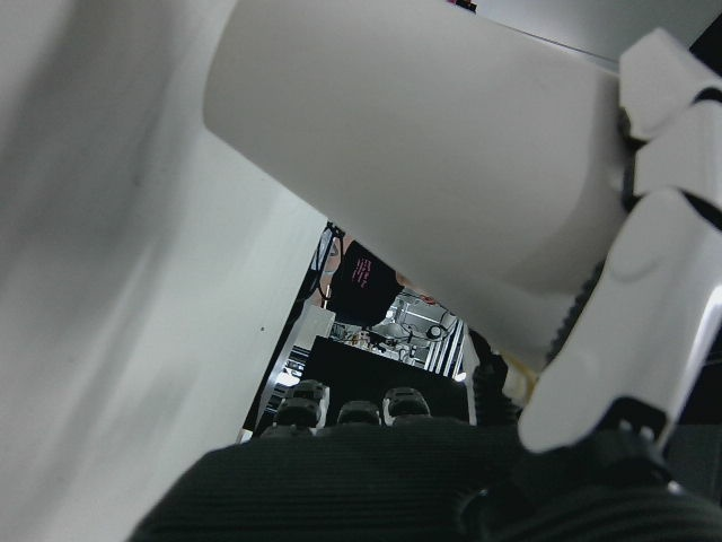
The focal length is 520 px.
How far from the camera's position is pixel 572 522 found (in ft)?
0.210

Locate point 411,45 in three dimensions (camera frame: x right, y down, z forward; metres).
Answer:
(0.011, -0.051, 0.117)

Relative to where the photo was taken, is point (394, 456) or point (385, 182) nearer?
point (394, 456)

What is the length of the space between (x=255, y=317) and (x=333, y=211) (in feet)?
0.867

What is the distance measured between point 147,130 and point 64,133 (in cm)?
3.6

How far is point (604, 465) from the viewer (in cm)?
6.5

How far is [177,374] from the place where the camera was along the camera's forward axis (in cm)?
26.3

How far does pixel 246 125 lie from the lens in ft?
0.458

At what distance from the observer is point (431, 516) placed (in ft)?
0.251

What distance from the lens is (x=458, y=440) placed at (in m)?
0.092

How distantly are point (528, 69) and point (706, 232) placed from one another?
57mm

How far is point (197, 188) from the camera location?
21.0cm

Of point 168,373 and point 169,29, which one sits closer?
point 169,29

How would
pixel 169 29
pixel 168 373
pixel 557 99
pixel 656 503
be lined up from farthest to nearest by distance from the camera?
pixel 168 373
pixel 169 29
pixel 557 99
pixel 656 503

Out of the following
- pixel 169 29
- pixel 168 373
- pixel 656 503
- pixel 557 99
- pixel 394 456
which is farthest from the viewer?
pixel 168 373

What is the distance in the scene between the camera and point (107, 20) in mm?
125

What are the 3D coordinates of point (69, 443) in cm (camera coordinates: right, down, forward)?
(-10.0, 5.8, 17.8)

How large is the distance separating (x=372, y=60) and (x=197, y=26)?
0.079 metres

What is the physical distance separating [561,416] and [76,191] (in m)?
0.127

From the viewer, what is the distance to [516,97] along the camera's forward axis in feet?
0.362

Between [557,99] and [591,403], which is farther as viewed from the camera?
[557,99]

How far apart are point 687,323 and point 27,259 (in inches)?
5.42

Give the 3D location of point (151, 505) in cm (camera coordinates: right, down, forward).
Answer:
(-12.0, 13.1, 29.7)
